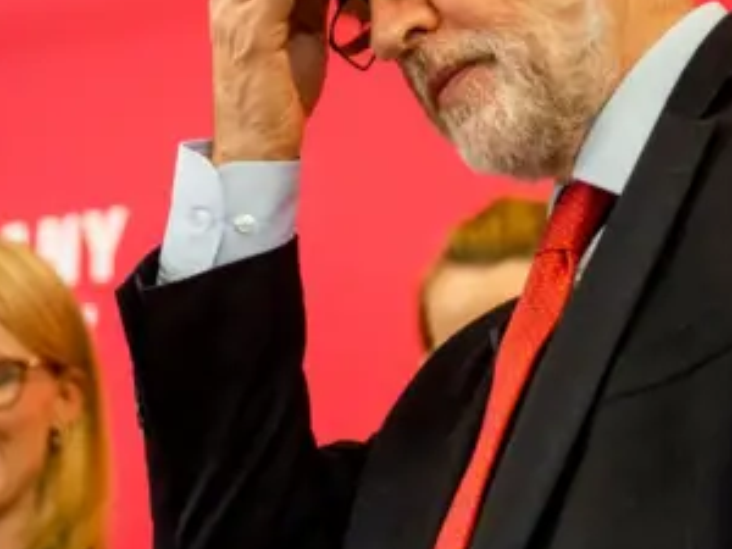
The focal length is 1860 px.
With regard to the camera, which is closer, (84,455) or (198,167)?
(198,167)

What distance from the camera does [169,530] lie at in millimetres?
1340

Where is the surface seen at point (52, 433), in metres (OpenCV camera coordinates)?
(-0.38, 0.19, 2.28)

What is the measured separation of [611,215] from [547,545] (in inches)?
8.5

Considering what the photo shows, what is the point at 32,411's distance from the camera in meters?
2.24

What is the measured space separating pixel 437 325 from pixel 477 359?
3.04 feet

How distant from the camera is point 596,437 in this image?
41.6 inches

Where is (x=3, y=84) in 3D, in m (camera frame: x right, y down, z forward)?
(-0.57, -0.30, 2.89)

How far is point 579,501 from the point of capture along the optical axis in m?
1.04

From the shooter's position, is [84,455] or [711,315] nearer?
[711,315]

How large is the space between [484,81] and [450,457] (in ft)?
0.88

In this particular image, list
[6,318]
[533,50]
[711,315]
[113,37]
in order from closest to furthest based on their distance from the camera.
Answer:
[711,315], [533,50], [6,318], [113,37]

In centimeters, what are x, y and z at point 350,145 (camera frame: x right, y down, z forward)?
(-2, -18, 252)

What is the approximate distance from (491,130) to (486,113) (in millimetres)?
13

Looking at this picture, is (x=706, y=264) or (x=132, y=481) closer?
(x=706, y=264)

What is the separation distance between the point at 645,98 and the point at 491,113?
12cm

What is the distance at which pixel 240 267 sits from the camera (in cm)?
132

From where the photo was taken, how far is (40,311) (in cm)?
225

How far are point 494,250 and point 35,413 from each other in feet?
1.92

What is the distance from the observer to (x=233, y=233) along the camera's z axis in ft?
4.39

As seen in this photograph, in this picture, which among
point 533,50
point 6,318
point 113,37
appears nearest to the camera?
point 533,50

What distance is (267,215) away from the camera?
134cm

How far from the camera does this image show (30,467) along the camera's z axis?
2235mm
